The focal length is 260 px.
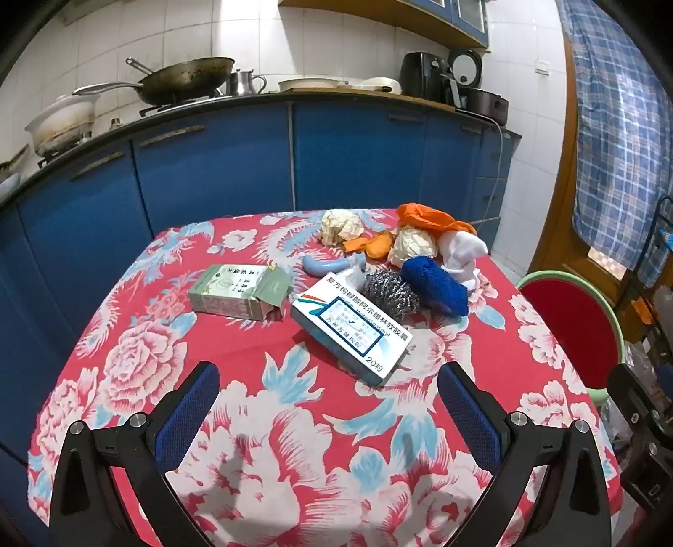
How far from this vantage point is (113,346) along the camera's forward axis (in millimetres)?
210

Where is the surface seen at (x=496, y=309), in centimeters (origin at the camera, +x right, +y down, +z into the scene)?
(18.5, 2.4, 24.7)

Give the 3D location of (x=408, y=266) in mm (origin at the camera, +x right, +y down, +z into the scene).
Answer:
(67, -18, 215)

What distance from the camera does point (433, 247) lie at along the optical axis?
0.918 ft

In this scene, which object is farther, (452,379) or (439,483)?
(439,483)

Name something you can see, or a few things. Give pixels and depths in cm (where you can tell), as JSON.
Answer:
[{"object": "wok", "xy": [185, 79]}, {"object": "orange bag", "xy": [428, 219], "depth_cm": 26.4}, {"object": "red flowered tablecloth", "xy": [138, 336], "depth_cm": 22.3}, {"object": "steel scourer", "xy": [389, 289], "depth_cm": 22.4}, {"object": "white medicine box", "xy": [351, 330], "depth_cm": 19.3}, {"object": "blue cloth", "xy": [435, 284], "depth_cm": 20.1}]

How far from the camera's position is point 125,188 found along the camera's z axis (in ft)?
1.37

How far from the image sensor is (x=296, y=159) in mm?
599

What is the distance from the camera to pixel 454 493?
11.3 centimetres

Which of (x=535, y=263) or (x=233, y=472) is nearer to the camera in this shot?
(x=233, y=472)

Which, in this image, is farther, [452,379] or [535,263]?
[535,263]

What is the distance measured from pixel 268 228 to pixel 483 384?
0.37m

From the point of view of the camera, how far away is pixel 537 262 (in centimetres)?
112.3

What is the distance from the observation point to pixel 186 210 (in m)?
0.53

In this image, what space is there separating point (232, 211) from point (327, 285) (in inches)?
19.25

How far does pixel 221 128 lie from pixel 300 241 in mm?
368

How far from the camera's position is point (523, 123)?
88.8 cm

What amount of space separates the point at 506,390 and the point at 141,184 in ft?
2.33
